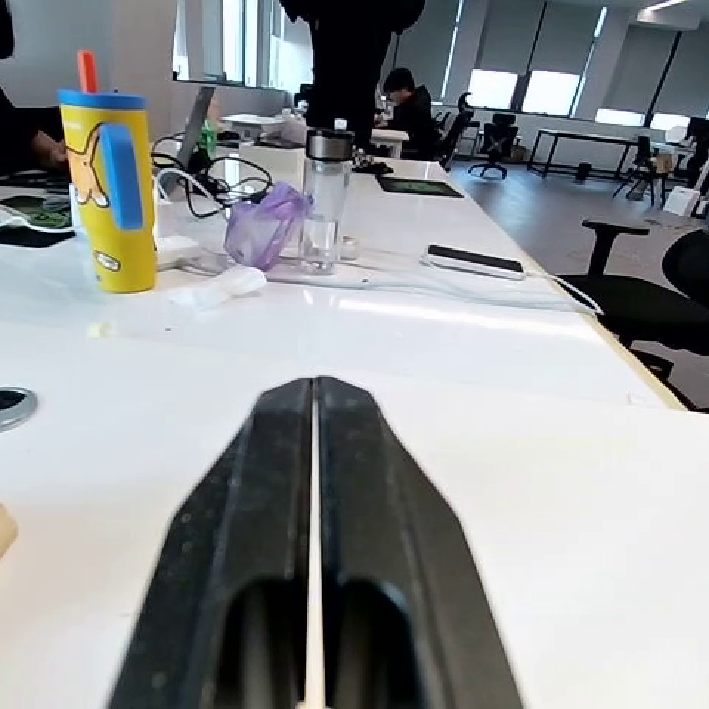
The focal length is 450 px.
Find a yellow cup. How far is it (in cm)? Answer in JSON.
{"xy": [104, 124], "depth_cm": 41.4}
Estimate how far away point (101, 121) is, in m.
0.412
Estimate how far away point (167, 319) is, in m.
0.432
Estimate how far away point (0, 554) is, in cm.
21.2
